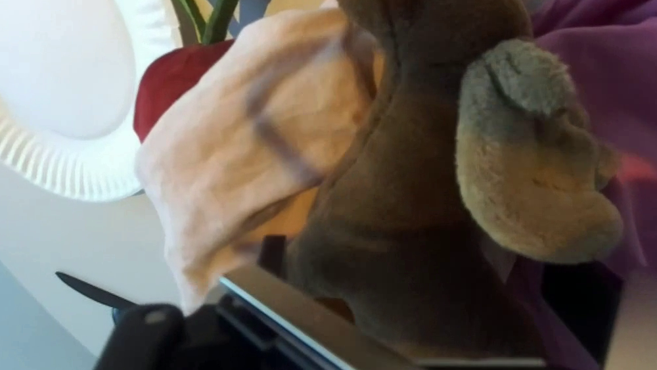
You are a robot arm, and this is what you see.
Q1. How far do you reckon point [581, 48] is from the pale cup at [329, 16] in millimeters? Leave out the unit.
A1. no pale cup in view

Q2. Could you estimate how far the pale pink cloth at [272, 111] is from the camera in millimeters? Leave out the unit.
A2. 171

